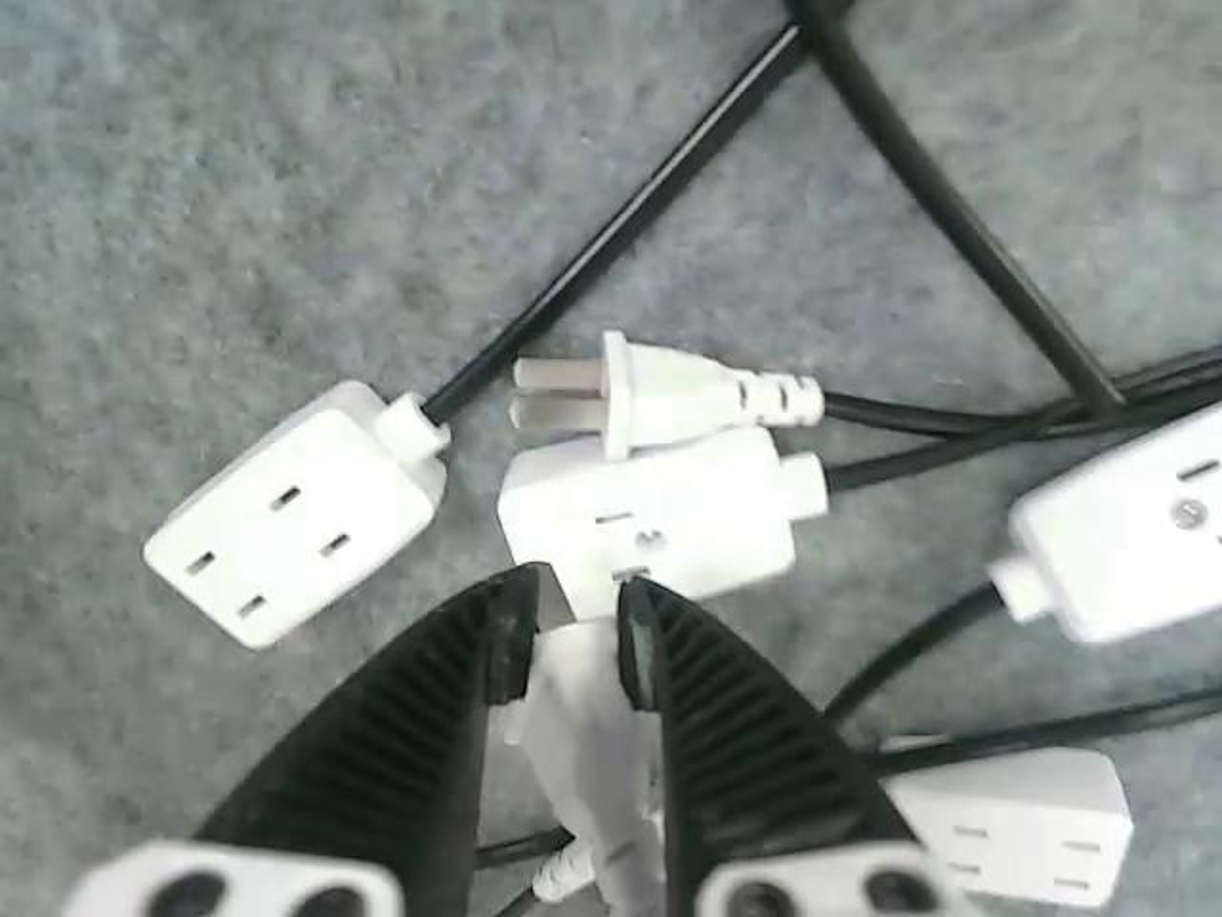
What does the white three-slot socket at (296, 505) measure across in mm?

~30 mm

Determine the length of the white three-slot socket at (296, 505). In mm, please.

~54 mm

From where this photo was taken, how far away is the white outlet socket at (650, 518) in mm?

~151 mm

